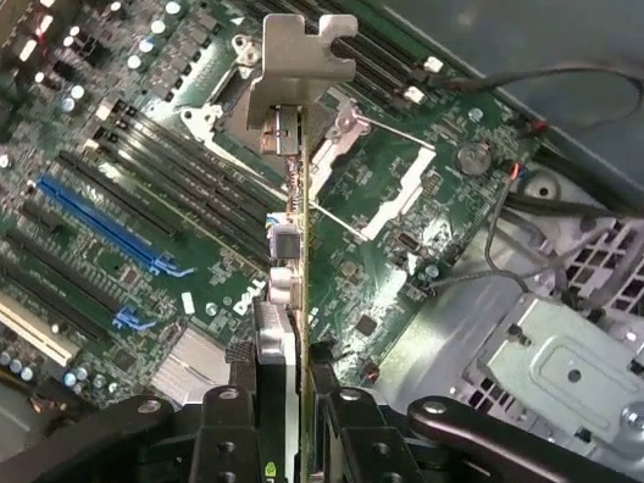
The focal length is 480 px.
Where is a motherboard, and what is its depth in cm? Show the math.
Location: (104, 262)
Edge pixels: (32, 84), (405, 327)
Size in the image = √((405 - 32)² + (327 - 84)²) = 445 px
Real size ≈ 28.4 cm
Distance from the camera = focal length × real size / size in the image = 480 × 28.4 / 445 = 30.6 cm
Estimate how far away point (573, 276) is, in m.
0.291
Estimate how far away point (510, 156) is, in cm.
29.6
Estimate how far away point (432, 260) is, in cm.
29.9
